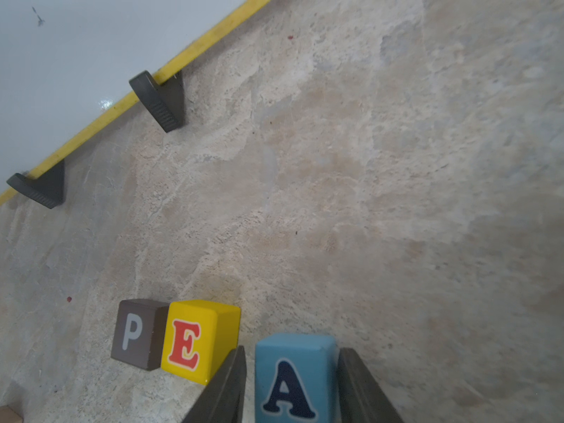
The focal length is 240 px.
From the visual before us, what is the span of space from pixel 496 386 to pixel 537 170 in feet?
0.244

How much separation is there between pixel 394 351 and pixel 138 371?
149 mm

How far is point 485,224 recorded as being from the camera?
0.088 m

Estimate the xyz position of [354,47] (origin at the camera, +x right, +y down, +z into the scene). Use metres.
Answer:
(0.039, -0.081, 0.129)

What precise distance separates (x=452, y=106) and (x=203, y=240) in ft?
0.463

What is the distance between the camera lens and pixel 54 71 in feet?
0.498

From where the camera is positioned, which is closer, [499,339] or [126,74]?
[499,339]

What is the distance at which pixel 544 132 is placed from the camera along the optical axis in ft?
0.286

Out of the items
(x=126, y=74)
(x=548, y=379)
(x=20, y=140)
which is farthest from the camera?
(x=20, y=140)

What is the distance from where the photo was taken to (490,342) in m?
0.080

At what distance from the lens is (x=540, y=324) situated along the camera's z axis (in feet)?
0.247

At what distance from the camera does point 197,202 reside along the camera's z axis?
0.153 m

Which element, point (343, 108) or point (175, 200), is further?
point (175, 200)

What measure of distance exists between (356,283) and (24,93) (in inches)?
8.83

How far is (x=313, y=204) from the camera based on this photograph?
0.119 meters

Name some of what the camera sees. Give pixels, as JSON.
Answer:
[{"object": "cube", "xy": [294, 377]}]

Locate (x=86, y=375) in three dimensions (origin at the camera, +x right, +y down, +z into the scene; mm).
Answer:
(-135, 106, 163)

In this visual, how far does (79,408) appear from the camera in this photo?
159 mm
